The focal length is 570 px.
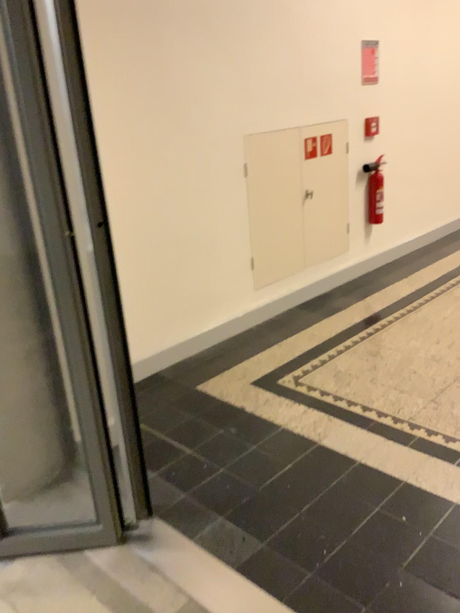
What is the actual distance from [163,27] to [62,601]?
2588mm

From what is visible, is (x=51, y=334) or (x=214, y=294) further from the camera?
(x=214, y=294)

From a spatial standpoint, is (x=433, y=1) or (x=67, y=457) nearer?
(x=67, y=457)

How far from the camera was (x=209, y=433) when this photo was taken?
2.63m

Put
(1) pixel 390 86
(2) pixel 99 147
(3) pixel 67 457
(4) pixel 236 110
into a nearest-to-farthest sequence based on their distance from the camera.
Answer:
(3) pixel 67 457, (2) pixel 99 147, (4) pixel 236 110, (1) pixel 390 86

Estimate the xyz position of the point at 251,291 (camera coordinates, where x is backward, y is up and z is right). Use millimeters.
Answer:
(-3803, 97, 146)

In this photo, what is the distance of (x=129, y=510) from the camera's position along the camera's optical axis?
2083mm

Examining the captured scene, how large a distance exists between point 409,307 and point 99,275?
2.63 m

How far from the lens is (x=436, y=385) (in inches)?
112

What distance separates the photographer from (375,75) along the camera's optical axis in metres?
4.30

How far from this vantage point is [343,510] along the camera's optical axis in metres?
2.08

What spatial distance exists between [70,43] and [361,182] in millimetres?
2880

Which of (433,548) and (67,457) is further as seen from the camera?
(67,457)

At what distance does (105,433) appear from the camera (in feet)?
6.42

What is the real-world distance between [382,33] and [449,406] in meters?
3.04

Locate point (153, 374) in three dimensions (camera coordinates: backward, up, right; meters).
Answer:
(-3.22, -0.38, -0.43)

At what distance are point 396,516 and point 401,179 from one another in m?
3.47

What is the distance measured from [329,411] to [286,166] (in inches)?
70.6

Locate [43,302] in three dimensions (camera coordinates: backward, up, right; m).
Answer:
(-1.78, 0.01, -0.58)

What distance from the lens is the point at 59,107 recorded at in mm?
1631

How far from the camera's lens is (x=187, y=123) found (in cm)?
314

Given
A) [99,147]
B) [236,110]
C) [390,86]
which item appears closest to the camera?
[99,147]

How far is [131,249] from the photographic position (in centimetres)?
301
